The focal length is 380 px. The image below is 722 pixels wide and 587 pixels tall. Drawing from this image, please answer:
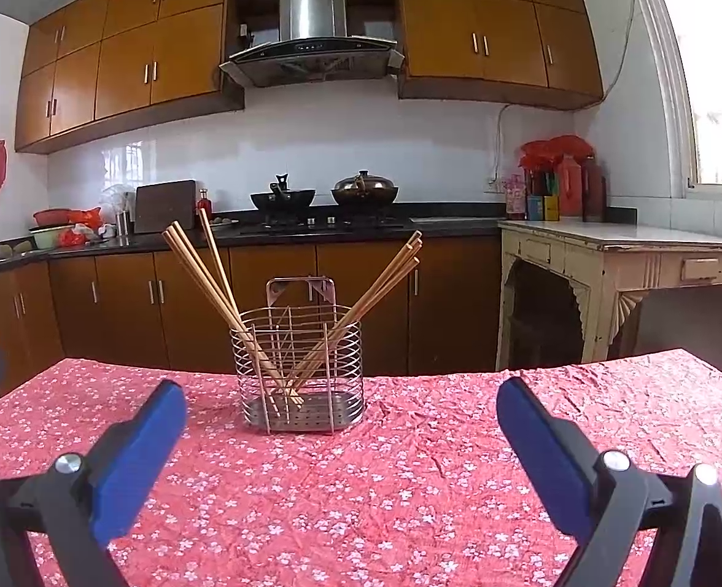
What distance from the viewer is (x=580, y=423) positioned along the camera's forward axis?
390 mm

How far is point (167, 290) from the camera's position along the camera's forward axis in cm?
154.6

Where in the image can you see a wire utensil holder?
[299,367]

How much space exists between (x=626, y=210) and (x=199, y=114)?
2.366 metres

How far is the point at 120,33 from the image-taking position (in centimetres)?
141.3

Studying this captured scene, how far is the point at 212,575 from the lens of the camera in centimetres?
20.7

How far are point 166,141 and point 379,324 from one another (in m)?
1.658

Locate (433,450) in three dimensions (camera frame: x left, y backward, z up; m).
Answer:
(-0.079, -0.375, -0.168)

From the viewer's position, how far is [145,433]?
0.266ft

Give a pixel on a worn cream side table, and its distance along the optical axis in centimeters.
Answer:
(633,260), 71.7 centimeters

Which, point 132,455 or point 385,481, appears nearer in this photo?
point 132,455

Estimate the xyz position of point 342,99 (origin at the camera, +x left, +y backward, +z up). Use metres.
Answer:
(0.094, -1.888, 1.065)

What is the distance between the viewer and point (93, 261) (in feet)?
4.964

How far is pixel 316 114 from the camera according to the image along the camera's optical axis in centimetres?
190.7

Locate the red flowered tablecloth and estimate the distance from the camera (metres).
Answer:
(375, 524), 0.275 metres

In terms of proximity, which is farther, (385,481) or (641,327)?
(641,327)

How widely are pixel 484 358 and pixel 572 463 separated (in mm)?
1669

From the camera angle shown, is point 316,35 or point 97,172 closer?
point 316,35

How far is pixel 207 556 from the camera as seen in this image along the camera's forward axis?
0.740ft

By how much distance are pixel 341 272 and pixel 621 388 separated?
1.201m
